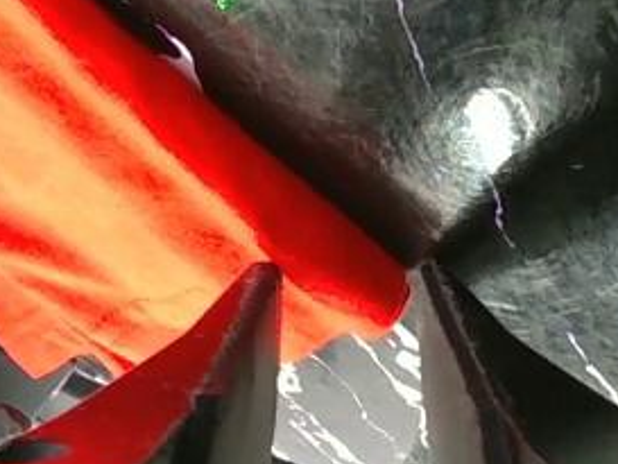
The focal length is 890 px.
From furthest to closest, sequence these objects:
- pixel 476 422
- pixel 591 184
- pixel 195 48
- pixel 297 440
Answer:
pixel 297 440 → pixel 195 48 → pixel 591 184 → pixel 476 422

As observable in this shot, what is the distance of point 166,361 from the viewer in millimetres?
103

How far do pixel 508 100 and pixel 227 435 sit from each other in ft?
0.162

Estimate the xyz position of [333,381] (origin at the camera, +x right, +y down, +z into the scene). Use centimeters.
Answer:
(0.7, 3.7, 22.6)

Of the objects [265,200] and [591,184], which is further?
[265,200]

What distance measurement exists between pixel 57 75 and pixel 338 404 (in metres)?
0.133

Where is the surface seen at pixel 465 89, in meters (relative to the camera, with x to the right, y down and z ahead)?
(0.019, -0.017, 0.106)

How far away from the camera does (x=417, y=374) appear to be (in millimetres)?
192

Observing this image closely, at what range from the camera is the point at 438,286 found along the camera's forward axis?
0.131 metres

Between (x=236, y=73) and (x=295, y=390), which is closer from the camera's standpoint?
(x=236, y=73)

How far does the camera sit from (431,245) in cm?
14.2

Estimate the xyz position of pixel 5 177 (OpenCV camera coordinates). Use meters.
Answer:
(-0.062, -0.011, 0.185)

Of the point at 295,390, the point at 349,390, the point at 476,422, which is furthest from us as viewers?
the point at 295,390

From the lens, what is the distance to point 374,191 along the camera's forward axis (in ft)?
0.449

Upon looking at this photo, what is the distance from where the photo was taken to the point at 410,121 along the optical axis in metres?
0.117

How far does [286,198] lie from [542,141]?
48 mm

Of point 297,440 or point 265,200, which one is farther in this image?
point 297,440

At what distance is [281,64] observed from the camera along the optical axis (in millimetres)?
121

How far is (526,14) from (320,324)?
0.084 meters

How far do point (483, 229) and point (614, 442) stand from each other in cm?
5.7

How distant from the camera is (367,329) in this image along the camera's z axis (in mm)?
155

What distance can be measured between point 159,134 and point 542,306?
65mm

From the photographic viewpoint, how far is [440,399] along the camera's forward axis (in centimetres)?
11.5
